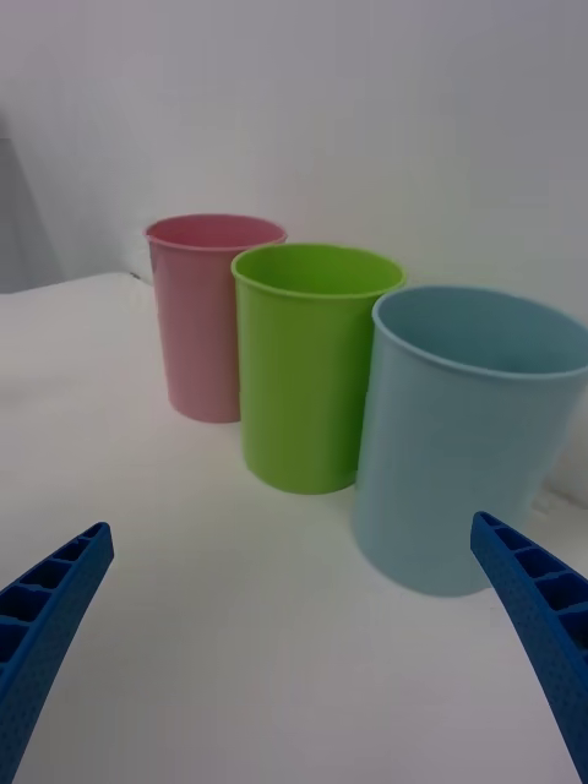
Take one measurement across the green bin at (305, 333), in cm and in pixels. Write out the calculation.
Real span ≈ 26.1 cm
Edge pixels: (318, 245), (318, 493)
Span in the image = 493 - 245 = 248 px
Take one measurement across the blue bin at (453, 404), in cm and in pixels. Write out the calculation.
Real span ≈ 26.0 cm
Edge pixels: (456, 594), (485, 289)
Span in the image = sqrt((485 - 456)^2 + (594 - 289)^2) = 306 px
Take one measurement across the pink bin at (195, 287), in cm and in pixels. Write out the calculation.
Real span ≈ 25.3 cm
Edge pixels: (172, 404), (221, 214)
Span in the image = sqrt((221 - 172)^2 + (404 - 214)^2) = 196 px
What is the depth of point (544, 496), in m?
0.52
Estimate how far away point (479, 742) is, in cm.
31.5
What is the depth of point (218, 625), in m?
0.38
